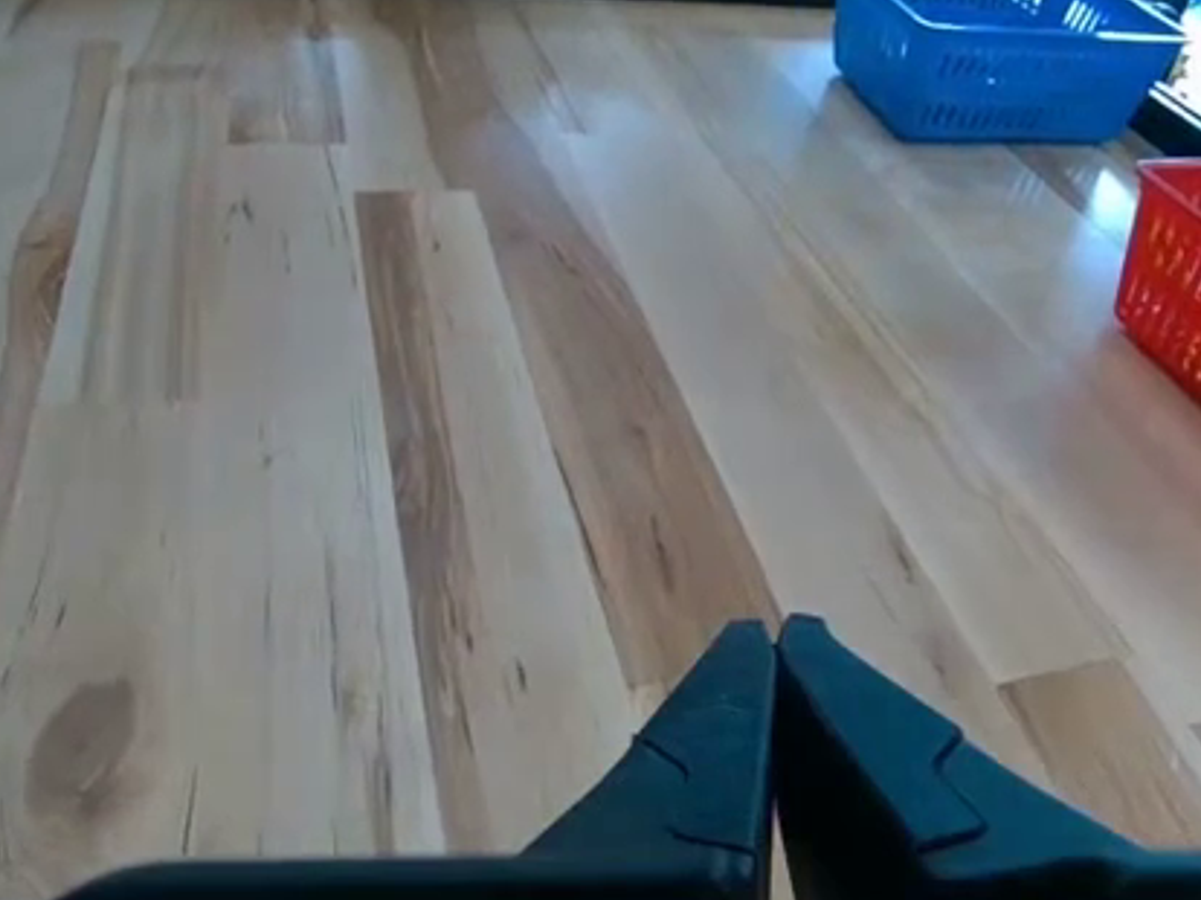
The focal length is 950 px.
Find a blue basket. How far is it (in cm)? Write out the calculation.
Location: (979, 56)
Edge pixels: (836, 58), (1173, 58)
Size in the image = 1173 - 836 = 337 px
Actual size: about 16.2 cm
Depth = focal length * actual size / size in the image = 950 * 16.2 / 337 = 45.7 cm
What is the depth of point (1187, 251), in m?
0.316
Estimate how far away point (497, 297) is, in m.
0.314
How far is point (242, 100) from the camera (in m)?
0.389
